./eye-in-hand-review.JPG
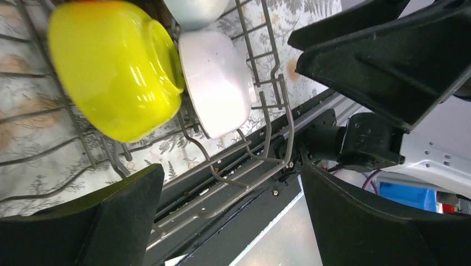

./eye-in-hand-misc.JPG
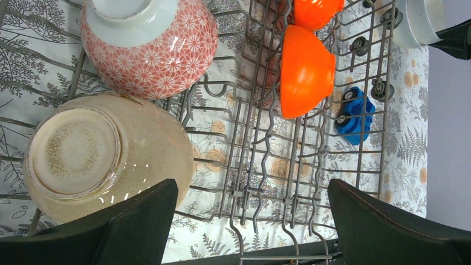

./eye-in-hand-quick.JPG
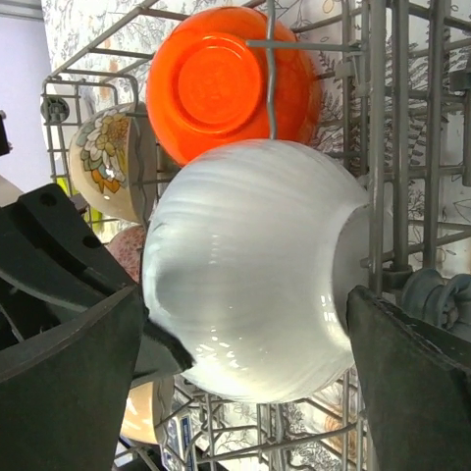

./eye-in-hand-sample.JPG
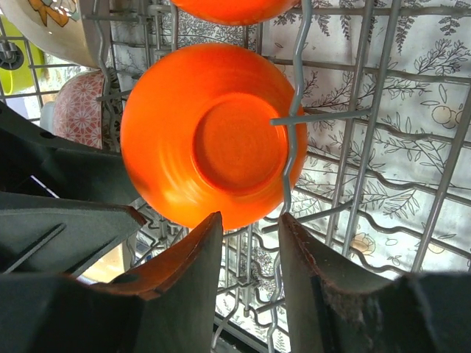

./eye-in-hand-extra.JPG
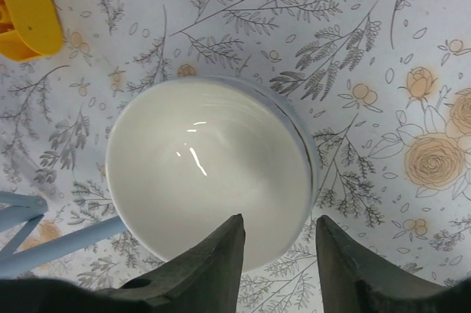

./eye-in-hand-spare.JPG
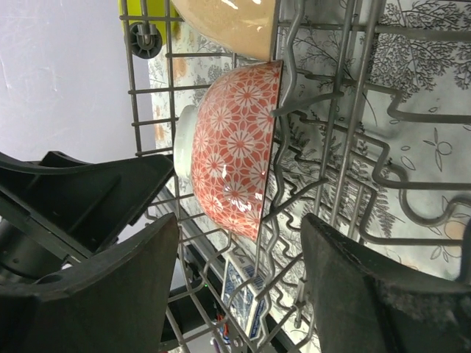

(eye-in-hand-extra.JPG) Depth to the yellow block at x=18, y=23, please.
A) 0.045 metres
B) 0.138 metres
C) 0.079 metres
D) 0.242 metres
D
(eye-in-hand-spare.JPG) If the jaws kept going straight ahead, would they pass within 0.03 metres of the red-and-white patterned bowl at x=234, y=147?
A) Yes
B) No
A
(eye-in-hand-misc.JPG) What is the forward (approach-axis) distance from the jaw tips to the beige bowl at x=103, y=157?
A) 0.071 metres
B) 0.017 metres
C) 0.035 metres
B
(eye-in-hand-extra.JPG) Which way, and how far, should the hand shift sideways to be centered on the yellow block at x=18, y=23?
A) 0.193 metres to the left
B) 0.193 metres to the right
A
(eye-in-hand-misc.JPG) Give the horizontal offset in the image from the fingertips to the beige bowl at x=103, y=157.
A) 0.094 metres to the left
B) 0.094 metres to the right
A
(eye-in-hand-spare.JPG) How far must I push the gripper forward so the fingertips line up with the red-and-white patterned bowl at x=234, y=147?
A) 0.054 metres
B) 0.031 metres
B
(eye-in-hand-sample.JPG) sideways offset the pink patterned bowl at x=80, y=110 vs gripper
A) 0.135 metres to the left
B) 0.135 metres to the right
A
